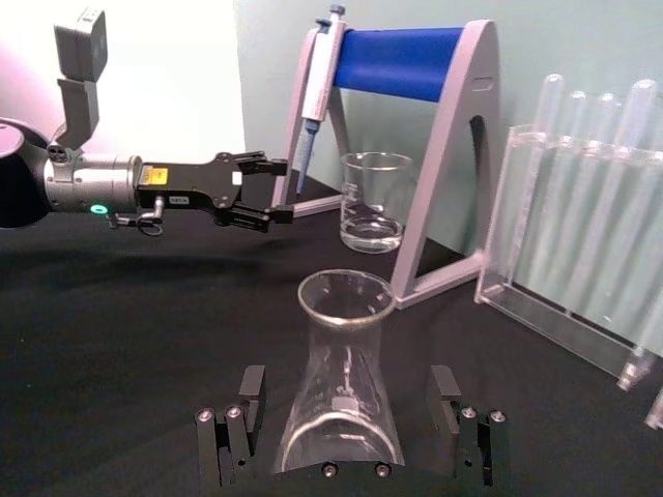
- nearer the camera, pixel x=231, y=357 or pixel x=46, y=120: pixel x=231, y=357
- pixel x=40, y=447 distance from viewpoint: 27.3 cm
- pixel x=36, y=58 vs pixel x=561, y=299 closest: pixel x=561, y=299
